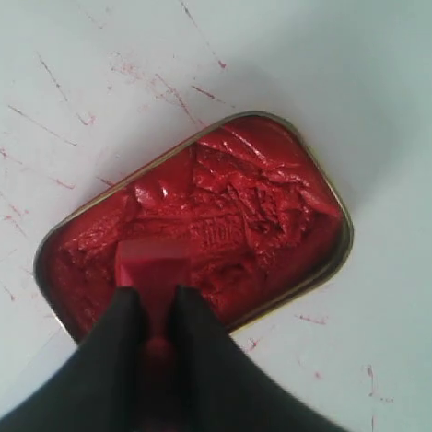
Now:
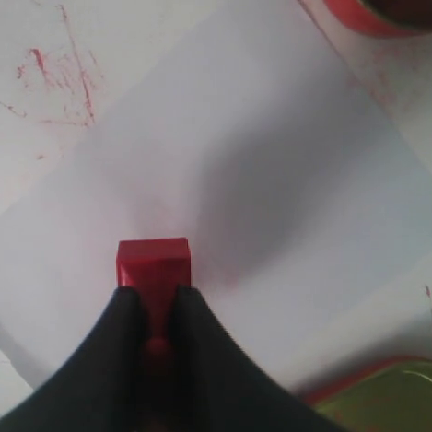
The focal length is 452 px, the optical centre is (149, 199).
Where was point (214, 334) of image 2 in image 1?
on the gripper
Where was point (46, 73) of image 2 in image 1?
out of view
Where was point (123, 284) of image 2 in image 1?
on the gripper
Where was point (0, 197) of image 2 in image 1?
out of view
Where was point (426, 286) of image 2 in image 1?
out of view
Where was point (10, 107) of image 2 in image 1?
out of view
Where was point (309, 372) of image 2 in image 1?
out of view
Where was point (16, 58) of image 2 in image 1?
out of view
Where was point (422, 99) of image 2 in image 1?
hidden
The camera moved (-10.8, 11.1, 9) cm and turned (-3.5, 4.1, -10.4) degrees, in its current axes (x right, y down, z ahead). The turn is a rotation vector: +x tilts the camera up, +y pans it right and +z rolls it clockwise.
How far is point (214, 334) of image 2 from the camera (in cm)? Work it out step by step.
Match in image 1: it moves with the camera, so can't triangulate
Depth by eye: about 9.0 cm
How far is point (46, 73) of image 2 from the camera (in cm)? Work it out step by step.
Match in image 1: out of view, so can't triangulate
Depth by eye: about 15.0 cm
